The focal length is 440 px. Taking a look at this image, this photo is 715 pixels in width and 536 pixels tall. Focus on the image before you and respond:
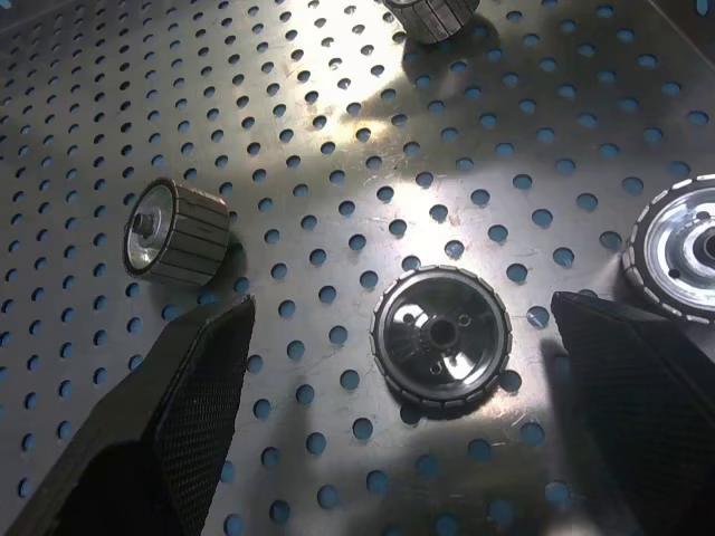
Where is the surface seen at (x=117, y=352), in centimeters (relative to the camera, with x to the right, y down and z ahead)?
(-8.8, 3.0, 15.8)

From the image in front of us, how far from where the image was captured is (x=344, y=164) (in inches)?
6.51

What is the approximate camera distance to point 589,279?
0.13m

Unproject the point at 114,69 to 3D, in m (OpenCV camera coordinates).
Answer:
(-0.129, -0.106, 0.227)

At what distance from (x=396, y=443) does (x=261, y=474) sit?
41 millimetres

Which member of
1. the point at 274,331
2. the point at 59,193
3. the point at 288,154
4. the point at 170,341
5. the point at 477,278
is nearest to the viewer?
the point at 170,341

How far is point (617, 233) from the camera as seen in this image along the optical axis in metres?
0.13

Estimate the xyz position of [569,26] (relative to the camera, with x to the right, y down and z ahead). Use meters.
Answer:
(0.081, -0.094, 0.166)

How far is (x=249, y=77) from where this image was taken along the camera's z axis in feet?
0.65

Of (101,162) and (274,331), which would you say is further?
(101,162)

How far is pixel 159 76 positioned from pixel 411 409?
200 mm

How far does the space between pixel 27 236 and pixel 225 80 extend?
11.4cm

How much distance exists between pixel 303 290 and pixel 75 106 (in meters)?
0.18

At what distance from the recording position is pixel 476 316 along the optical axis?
0.377 feet

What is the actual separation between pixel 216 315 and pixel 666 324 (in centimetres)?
8.1

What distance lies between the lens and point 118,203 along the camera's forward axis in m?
0.19

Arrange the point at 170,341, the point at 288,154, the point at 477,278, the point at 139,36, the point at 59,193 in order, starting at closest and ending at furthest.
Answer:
the point at 170,341
the point at 477,278
the point at 288,154
the point at 59,193
the point at 139,36

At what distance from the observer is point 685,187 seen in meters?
0.11

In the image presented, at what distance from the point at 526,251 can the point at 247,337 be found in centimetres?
8.7

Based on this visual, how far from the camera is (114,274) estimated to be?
0.17 meters

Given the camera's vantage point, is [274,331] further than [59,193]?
No

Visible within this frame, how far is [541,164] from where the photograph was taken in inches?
5.72

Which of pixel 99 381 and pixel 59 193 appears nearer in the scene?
pixel 99 381
